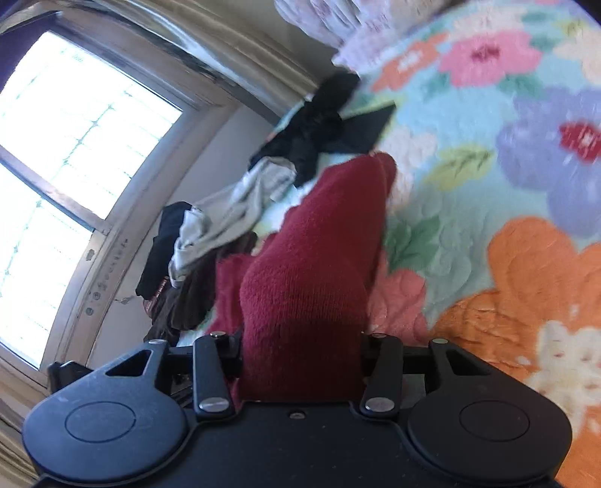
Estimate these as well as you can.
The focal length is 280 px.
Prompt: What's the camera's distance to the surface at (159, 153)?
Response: 103.1 cm.

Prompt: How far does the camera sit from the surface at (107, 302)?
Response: 87.6 cm.

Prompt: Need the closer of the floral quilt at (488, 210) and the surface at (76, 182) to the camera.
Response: The floral quilt at (488, 210).

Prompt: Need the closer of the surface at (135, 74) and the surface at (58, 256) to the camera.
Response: The surface at (58, 256).

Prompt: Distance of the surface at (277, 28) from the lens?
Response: 99.6 cm.

